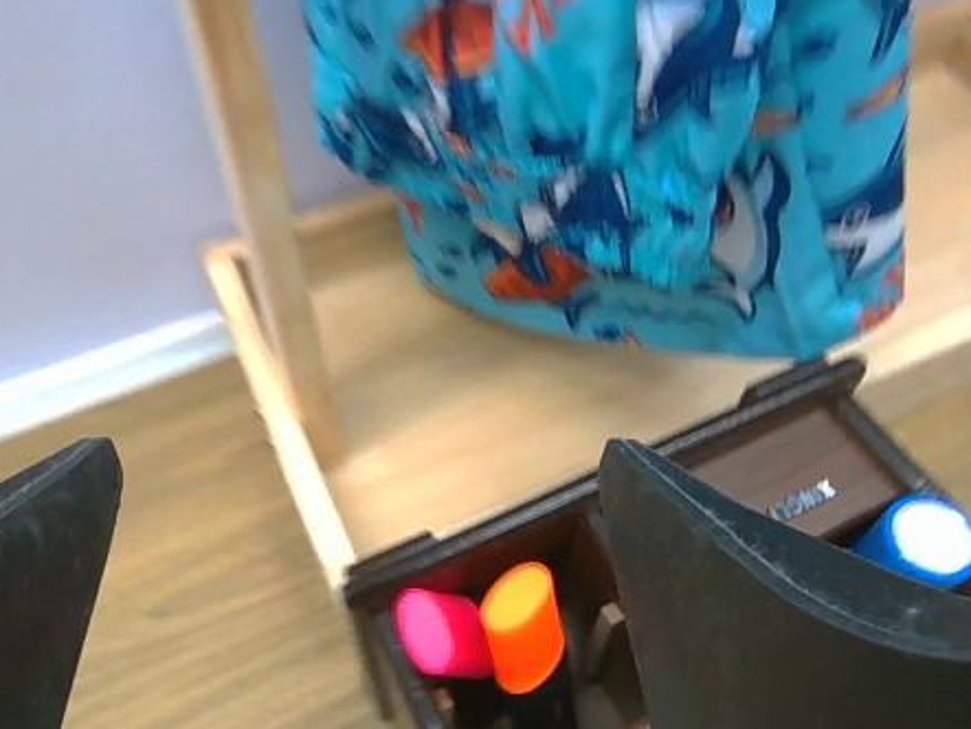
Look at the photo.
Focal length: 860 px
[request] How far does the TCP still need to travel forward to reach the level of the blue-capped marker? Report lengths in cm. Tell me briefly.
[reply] About 3.7 cm.
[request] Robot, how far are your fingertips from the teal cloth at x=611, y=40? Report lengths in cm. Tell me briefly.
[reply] Estimated at 18.8 cm.
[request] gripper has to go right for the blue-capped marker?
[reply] Yes
